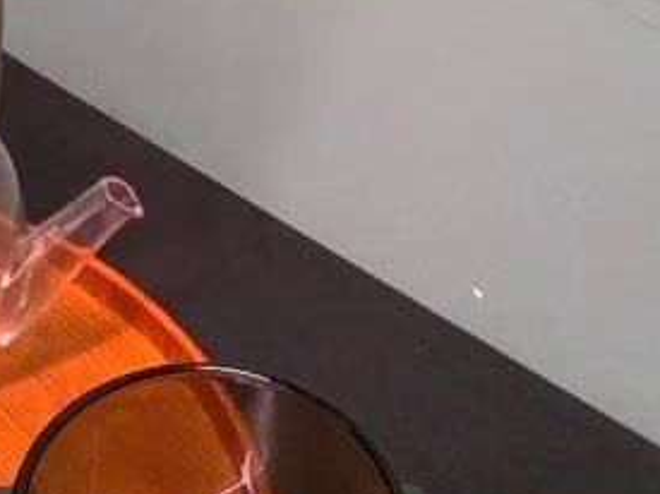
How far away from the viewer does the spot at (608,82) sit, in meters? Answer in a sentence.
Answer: The spot at (608,82) lies at roughly 0.367 meters from the camera.
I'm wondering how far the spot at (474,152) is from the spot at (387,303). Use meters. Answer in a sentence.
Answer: The distance separating the spot at (387,303) and the spot at (474,152) is roughly 0.075 meters.
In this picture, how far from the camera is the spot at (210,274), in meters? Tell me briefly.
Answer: The spot at (210,274) sits 0.410 meters from the camera.
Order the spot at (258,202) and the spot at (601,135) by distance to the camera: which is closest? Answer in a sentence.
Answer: In this photo, of the spot at (258,202) and the spot at (601,135), the one closer to the camera is the spot at (601,135).
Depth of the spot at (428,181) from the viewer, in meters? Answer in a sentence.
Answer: The spot at (428,181) appears at a camera distance of 0.422 meters.
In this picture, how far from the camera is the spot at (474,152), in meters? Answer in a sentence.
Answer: The distance between the lens and the spot at (474,152) is 0.405 meters.
